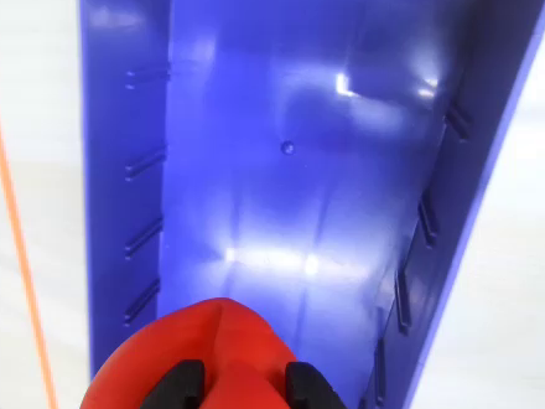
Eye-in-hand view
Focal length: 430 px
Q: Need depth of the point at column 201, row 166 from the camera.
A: 20.7 cm.
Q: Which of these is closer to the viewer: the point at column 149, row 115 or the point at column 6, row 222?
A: The point at column 149, row 115.
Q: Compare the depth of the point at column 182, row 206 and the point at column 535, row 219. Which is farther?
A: The point at column 182, row 206.
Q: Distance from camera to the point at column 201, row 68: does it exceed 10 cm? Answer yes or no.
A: Yes.
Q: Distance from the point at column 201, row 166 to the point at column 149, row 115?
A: 3.4 cm.
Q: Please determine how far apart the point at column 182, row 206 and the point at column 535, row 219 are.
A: 14.7 cm.
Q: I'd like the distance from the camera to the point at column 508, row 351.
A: 19.0 cm.
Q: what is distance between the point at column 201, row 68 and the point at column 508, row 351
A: 17.8 cm.
